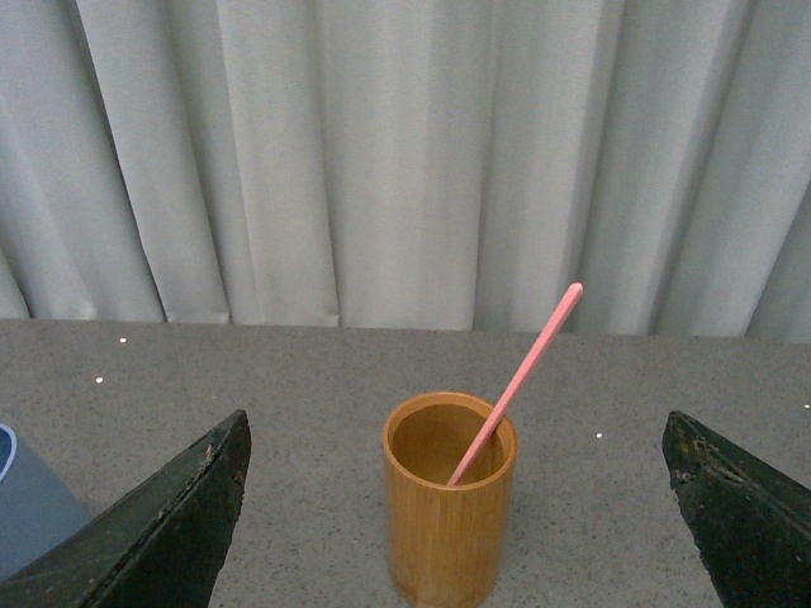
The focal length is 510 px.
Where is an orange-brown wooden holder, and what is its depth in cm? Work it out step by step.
Location: (447, 514)
Endpoints: (387, 499), (507, 499)
Size in pixels = 507 - 387 = 120 px
Physical size ≈ 7.2 cm
Distance = focal length · physical size / size in pixels = 510 · 7.2 / 120 = 30.6 cm
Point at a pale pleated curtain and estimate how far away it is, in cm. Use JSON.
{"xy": [382, 151], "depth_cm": 53.9}
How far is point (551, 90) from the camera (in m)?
0.511
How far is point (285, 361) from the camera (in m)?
0.577
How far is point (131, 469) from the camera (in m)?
0.445
